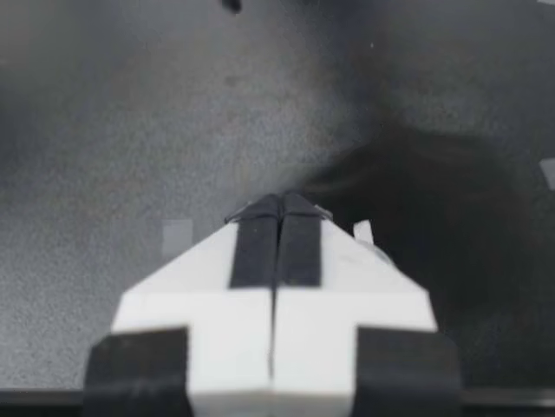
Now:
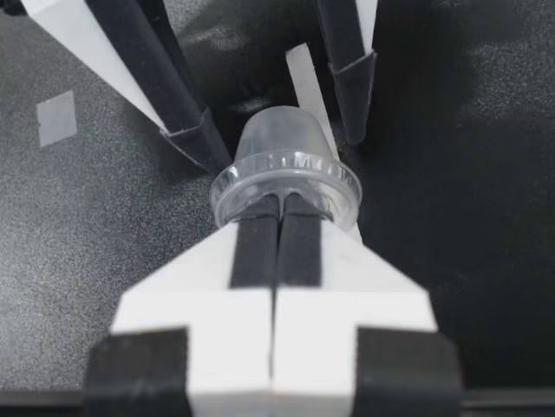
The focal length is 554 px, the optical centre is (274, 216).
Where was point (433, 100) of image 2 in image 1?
[452, 276]
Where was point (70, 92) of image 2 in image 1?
[190, 220]
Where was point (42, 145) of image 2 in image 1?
[163, 254]
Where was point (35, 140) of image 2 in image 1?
[158, 249]
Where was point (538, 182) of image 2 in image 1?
[518, 345]
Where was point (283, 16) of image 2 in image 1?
[354, 199]
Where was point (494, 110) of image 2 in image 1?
[493, 291]
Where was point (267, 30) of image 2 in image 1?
[342, 206]
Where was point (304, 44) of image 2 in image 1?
[367, 221]
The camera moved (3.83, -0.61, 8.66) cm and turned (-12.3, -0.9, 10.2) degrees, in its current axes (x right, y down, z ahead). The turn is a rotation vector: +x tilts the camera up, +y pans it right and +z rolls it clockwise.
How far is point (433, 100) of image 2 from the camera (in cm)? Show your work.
In image 1: (452, 276)
Lens distortion: small
With the camera's turn undone = (452, 276) rotated by (12.3, 0.9, -10.2) degrees = (460, 123)
Parallax in x = 460 - 433 = 27 px
Pixels from centre = 460 - 274 = 186 px
Depth = (focal length × move right - pixels from centre × move ahead) / parallax = (554 × 3.83 - 186 × 8.66) / 27 = (2121.82 - 1610.76) / 27 = 511.06 / 27 = 18.9 cm
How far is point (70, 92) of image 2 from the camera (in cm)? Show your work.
In image 1: (190, 220)
Lens distortion: small
With the camera's turn undone = (190, 220) rotated by (12.3, 0.9, -10.2) degrees = (189, 115)
Parallax in x = 189 - 70 = 119 px
Pixels from centre = 189 - 274 = -85 px
Depth = (focal length × move right - pixels from centre × move ahead) / parallax = (554 × 3.83 - (-85) × 8.66) / 119 = (2121.82 - (-736.1)) / 119 = 2857.92 / 119 = 24.0 cm
